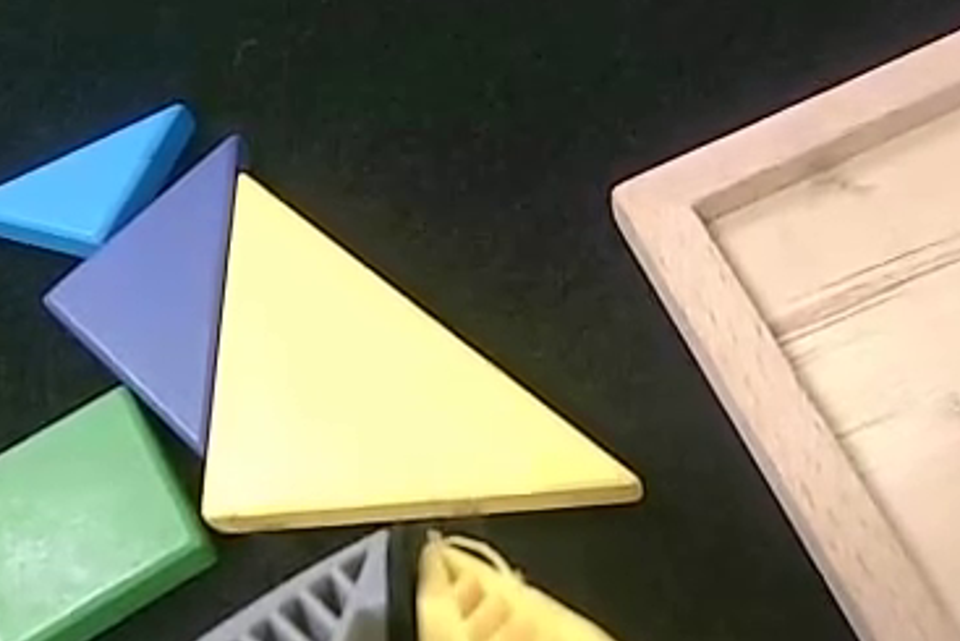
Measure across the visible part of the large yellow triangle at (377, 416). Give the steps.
Physical size ≈ 3.8 cm
Edge pixels: (292, 528), (443, 331)
Size in pixels = sqrt((443 - 292)^2 + (528 - 331)^2) = 248 px
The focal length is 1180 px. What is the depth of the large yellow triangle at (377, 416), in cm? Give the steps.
Distance from the camera = focal length * physical size / size in pixels = 1180 * 3.8 / 248 = 18.1 cm
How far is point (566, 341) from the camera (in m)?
0.187
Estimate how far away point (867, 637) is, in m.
0.156
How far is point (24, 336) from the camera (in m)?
0.210
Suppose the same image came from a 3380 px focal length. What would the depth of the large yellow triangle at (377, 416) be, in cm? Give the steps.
Distance from the camera = focal length * physical size / size in pixels = 3380 * 3.8 / 248 = 51.8 cm
